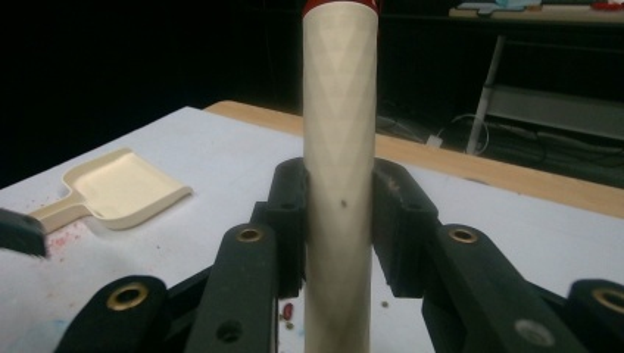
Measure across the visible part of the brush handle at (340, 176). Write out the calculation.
Real size: about 1.9 cm
Edges: (308, 176), (371, 176)
Size in the image = 371 - 308 = 63 px
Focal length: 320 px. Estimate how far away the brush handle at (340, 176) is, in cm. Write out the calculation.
Depth = focal length * real size / size in the image = 320 * 1.9 / 63 = 9.7 cm
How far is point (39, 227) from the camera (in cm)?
16.8
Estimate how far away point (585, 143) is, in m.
1.44
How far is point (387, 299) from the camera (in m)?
0.27
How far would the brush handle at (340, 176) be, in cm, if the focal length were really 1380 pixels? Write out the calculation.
Depth = focal length * real size / size in the image = 1380 * 1.9 / 63 = 41.6 cm
